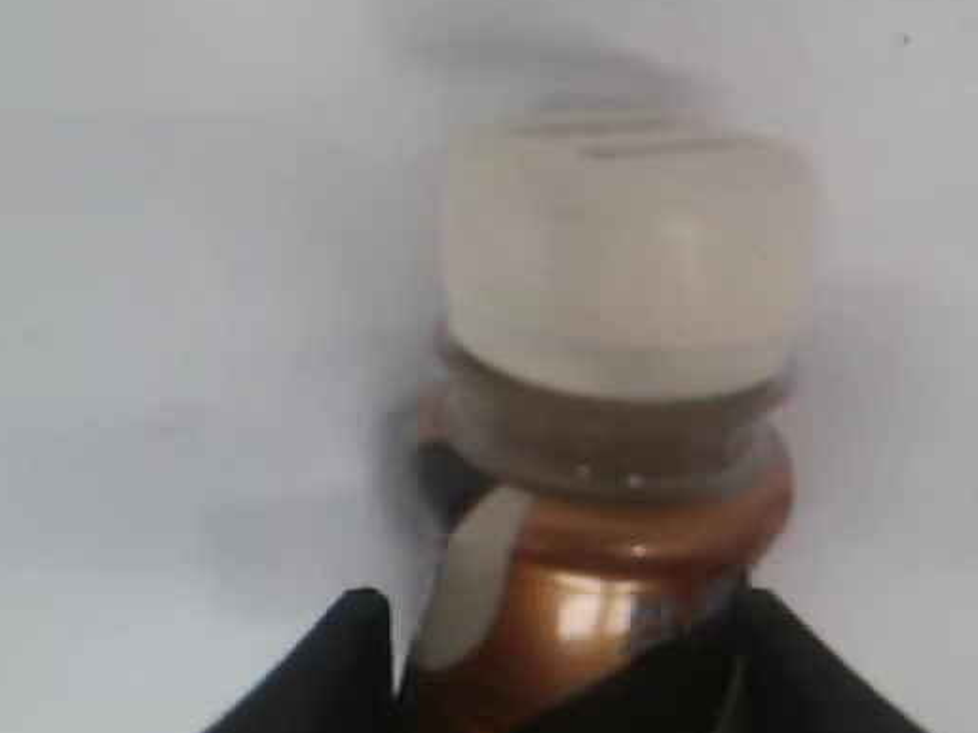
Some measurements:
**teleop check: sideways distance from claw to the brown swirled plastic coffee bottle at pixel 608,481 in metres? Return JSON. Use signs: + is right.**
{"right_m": 0.005}

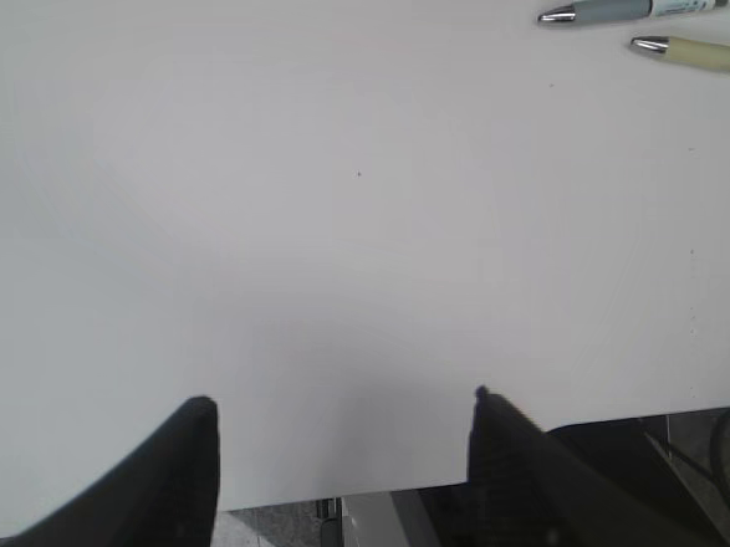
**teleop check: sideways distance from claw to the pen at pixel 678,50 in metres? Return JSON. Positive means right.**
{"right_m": 0.172}

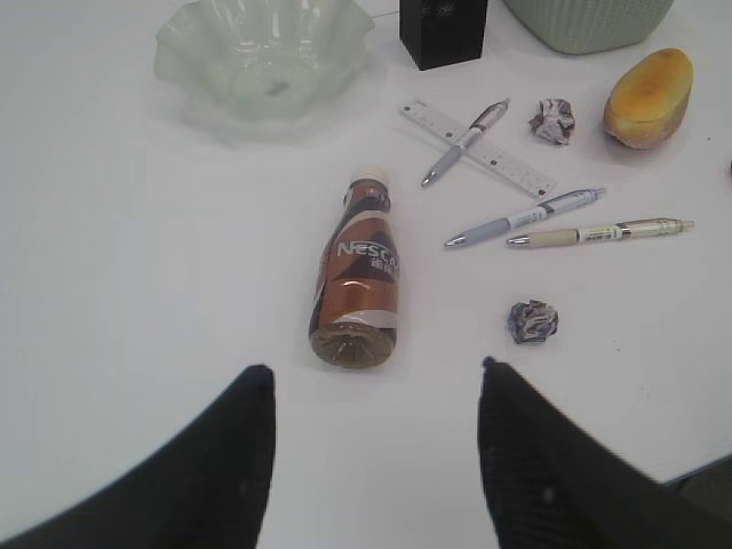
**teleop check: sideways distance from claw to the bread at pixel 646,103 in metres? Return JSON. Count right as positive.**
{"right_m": 0.226}

